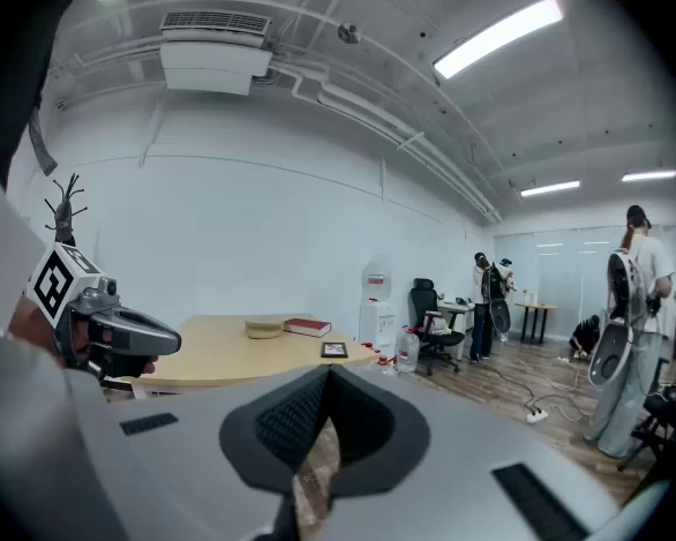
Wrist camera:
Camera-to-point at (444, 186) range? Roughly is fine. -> 3.0 m.
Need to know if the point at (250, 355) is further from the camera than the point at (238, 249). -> No.
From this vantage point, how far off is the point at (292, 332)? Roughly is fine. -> 1.0 m.
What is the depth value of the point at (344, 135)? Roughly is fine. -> 1.9 m.
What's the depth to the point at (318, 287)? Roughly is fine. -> 1.7 m.
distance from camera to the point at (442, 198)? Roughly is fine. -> 2.9 m.
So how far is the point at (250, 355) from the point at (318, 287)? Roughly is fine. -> 1.1 m.
